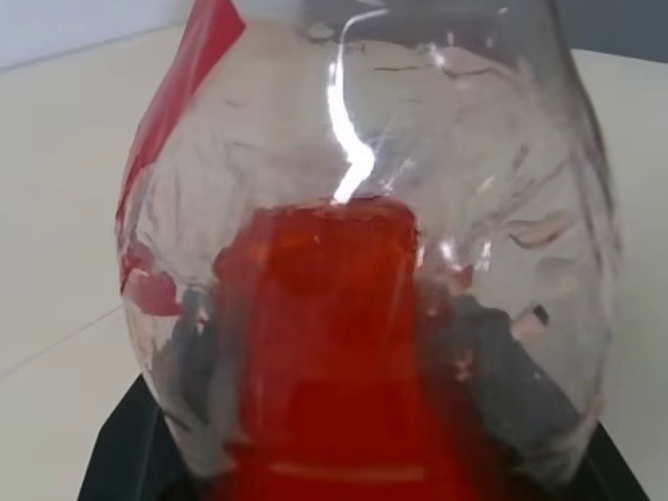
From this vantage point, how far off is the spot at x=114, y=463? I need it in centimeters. Its depth is about 6 centimeters.
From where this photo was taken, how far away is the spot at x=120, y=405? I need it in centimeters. Its depth is about 7 centimeters.
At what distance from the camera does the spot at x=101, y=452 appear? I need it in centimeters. Somewhere near 7 centimeters.
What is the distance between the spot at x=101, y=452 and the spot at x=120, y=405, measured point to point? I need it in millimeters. About 8 millimeters.
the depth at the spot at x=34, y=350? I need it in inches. That's 10 inches.
